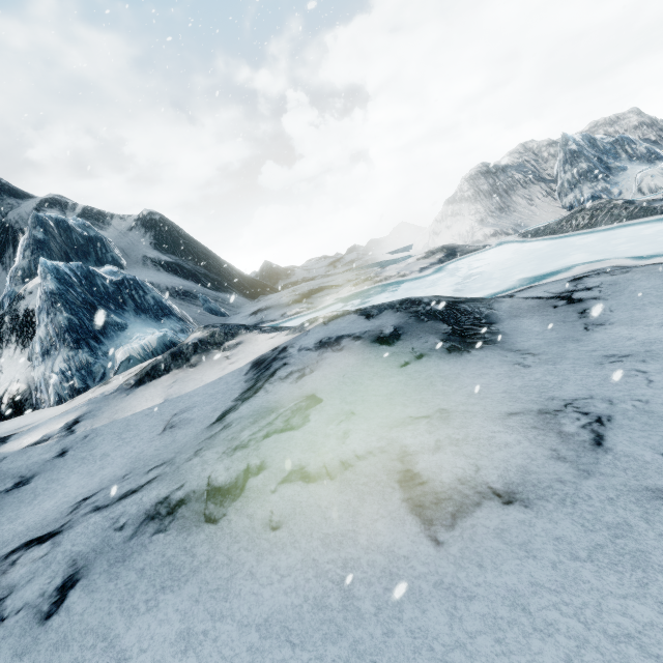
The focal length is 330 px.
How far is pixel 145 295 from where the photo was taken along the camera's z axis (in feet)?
55.2

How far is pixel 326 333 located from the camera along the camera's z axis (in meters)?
7.18

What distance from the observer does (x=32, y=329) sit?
48.3 feet

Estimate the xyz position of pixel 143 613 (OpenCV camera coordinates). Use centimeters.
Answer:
(-139, 209, 245)

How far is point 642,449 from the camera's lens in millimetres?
2373

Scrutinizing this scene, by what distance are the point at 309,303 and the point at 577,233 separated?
1233cm

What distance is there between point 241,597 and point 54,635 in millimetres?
1479

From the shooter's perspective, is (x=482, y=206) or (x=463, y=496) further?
(x=482, y=206)

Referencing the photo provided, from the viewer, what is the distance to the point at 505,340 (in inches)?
203

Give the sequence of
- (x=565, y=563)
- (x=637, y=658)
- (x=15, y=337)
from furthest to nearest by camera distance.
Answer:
(x=15, y=337)
(x=565, y=563)
(x=637, y=658)

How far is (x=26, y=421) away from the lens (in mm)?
10828

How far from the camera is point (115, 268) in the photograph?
18.6 meters

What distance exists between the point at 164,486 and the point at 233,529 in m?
1.32

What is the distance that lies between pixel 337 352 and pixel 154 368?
6229mm

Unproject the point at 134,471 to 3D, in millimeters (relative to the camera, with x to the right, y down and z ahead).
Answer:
(-2770, 1970, 4652)

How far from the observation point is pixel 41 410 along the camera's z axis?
11.7 metres

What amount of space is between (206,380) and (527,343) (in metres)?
6.64

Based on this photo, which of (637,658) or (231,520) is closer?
(637,658)

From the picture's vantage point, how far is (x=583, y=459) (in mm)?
2428

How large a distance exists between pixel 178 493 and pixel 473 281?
1173cm

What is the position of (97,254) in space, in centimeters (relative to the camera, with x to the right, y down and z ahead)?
(-1598, -528, 2267)

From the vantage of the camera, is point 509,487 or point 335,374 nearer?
point 509,487

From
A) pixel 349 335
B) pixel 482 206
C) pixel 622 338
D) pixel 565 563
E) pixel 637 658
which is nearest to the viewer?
pixel 637 658
